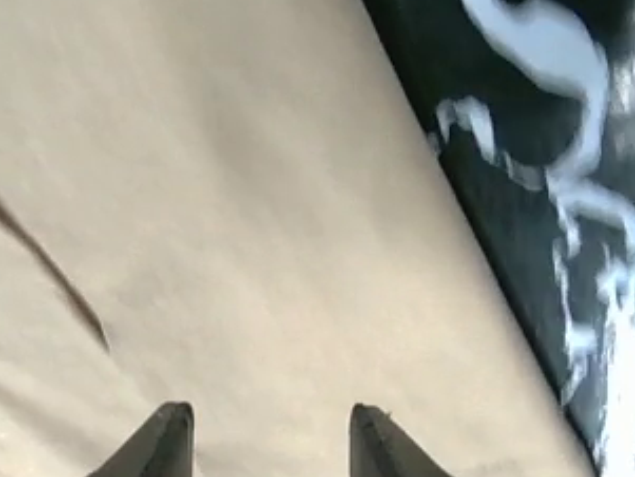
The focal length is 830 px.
Between pixel (x=530, y=203) and pixel (x=361, y=454), which is at greater depth? Answer in JSON.
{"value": "pixel (x=530, y=203)"}
Please verify whether the lens is less than 4.6 inches from pixel (x=629, y=288). Answer in JSON.
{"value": false}
How much more remote from the camera is pixel (x=475, y=347) than pixel (x=397, y=91)? I need it in inches. Answer in JSON.
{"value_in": 1.1}
